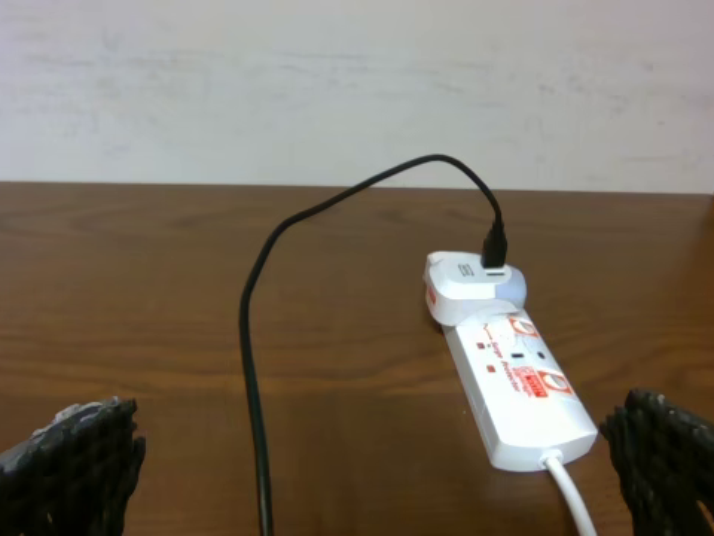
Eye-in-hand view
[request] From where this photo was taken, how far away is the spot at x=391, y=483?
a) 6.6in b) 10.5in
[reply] b
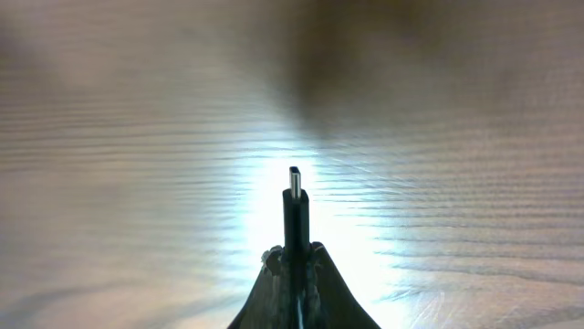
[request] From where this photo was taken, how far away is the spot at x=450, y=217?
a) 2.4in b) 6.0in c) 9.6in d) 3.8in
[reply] b
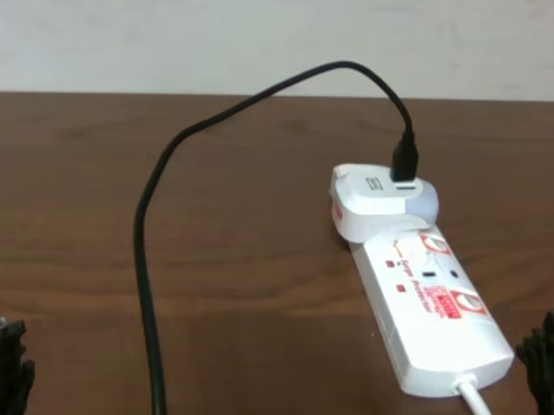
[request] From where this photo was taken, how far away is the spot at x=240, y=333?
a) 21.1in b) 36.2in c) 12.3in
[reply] c
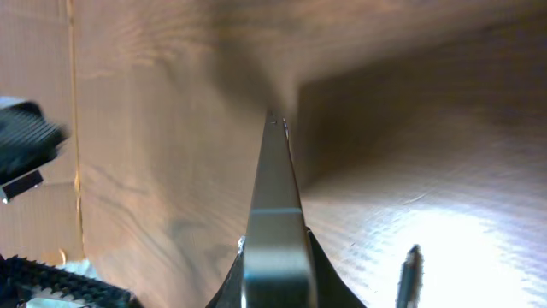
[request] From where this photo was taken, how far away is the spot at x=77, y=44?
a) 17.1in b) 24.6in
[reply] b
